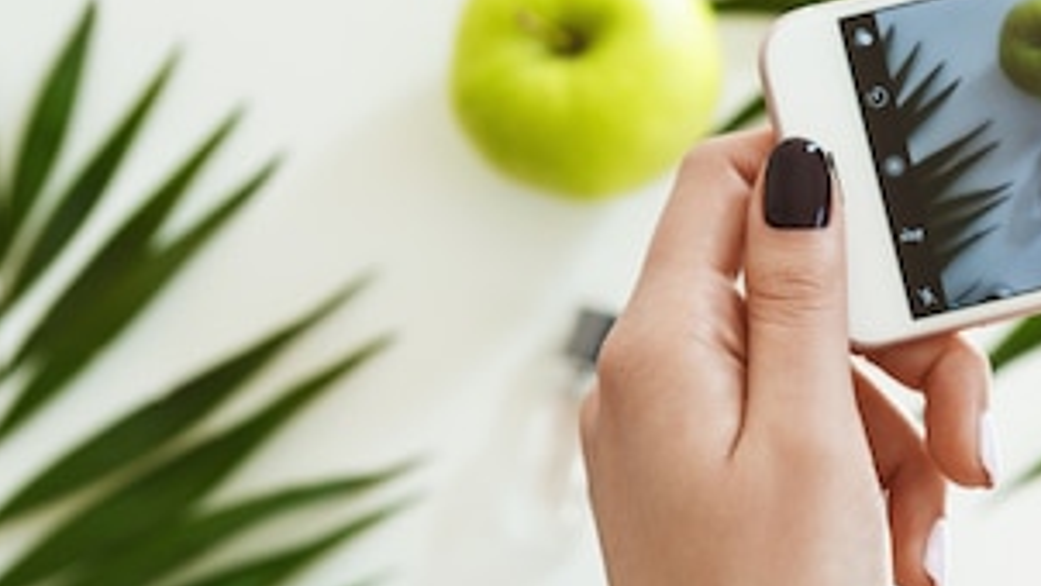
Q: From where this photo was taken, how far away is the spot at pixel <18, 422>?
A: The camera is 26.2in from the spot at pixel <18, 422>.
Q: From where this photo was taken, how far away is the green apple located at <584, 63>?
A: The camera is 25.4in from the green apple located at <584, 63>.
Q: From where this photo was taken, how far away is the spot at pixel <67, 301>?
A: The camera is 26.4in from the spot at pixel <67, 301>.
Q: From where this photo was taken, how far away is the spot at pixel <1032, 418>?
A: The camera is 26.4in from the spot at pixel <1032, 418>.
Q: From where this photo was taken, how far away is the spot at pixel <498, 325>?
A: The camera is 26.8in from the spot at pixel <498, 325>.
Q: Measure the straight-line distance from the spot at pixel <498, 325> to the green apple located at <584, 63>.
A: Somewhere around 3.2in.
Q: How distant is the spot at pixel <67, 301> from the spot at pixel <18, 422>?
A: The distance is about 1.3in.
